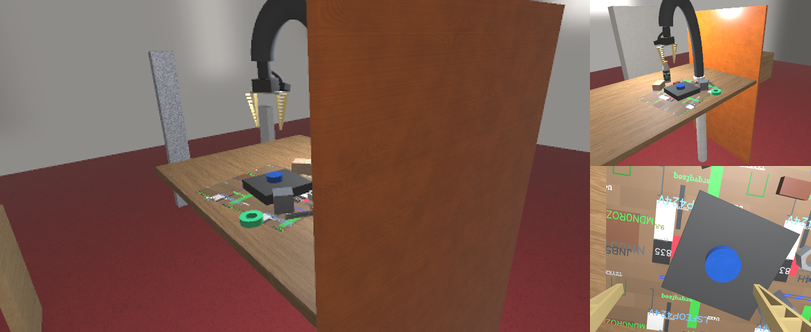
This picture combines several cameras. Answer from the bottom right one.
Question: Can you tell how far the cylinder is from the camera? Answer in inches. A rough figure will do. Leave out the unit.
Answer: 11

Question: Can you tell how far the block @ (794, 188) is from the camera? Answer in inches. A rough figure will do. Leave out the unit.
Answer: 11

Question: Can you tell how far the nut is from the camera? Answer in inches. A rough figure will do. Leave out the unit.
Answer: 12

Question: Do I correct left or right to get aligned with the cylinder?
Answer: right

